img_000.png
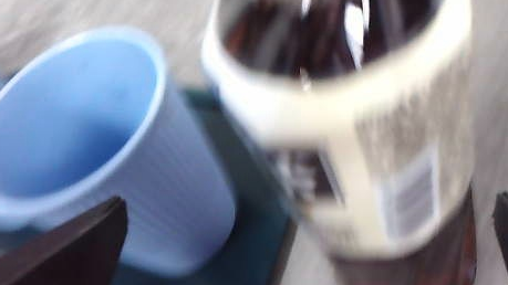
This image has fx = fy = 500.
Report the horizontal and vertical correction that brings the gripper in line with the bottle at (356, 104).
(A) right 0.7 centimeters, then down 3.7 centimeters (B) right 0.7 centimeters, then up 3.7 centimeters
B
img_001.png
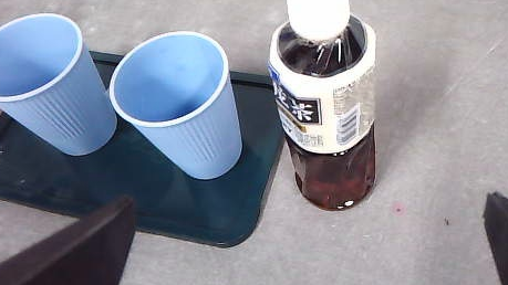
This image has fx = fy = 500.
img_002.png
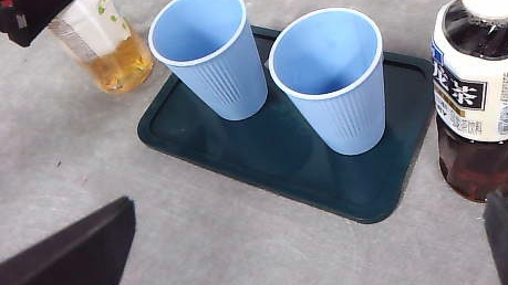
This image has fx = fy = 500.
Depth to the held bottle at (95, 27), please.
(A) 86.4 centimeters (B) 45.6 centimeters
B
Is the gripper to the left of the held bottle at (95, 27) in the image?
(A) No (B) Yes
A
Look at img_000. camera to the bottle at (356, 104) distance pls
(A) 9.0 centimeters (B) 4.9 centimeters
A
